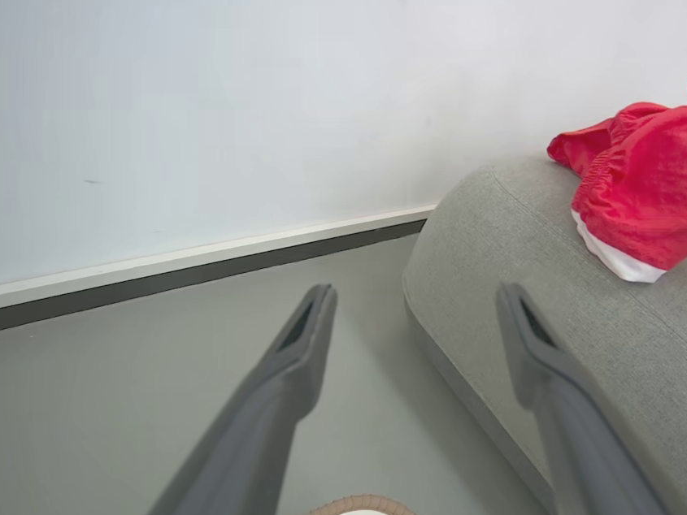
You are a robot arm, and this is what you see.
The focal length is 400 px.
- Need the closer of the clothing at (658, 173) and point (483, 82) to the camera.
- The clothing at (658, 173)
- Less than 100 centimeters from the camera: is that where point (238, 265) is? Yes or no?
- Yes
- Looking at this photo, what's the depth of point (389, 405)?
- Roughly 57 centimeters
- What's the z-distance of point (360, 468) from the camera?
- Roughly 50 centimeters
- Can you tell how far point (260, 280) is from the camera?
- Roughly 69 centimeters
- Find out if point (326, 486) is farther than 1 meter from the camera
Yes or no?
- No
